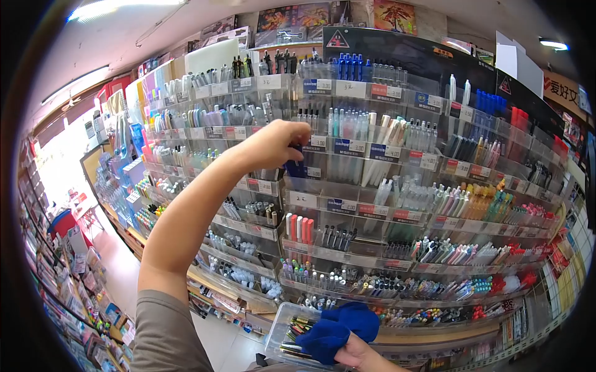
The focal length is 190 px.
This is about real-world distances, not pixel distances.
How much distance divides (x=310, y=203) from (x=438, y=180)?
0.264 m

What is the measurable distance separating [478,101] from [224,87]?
21.99 inches

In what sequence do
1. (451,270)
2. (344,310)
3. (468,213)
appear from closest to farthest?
(468,213) < (451,270) < (344,310)

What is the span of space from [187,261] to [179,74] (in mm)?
604

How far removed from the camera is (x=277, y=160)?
26.9cm

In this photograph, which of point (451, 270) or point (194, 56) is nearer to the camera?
point (451, 270)

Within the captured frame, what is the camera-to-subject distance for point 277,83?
339mm

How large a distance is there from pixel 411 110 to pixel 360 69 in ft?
0.476

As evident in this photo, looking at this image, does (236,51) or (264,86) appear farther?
(236,51)

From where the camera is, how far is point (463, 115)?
25.8 cm

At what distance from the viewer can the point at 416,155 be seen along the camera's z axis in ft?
0.974

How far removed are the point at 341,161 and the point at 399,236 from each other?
215 millimetres

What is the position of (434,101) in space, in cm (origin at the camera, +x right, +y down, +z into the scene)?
(22.7, -15.6, 26.8)

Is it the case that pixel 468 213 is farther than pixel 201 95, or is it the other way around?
pixel 201 95

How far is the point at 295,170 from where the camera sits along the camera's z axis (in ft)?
1.151

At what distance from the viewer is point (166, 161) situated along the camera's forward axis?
0.465 metres

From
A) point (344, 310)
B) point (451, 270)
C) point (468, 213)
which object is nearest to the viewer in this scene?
point (468, 213)

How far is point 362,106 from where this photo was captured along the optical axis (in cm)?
34.3

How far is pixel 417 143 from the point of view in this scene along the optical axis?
0.940 ft

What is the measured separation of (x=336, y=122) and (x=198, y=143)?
0.382m

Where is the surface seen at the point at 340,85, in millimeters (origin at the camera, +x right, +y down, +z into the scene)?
(56, -183, 309)

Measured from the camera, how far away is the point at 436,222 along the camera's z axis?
30.8 cm

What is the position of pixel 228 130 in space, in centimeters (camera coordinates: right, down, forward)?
(-17.8, -12.5, 38.4)
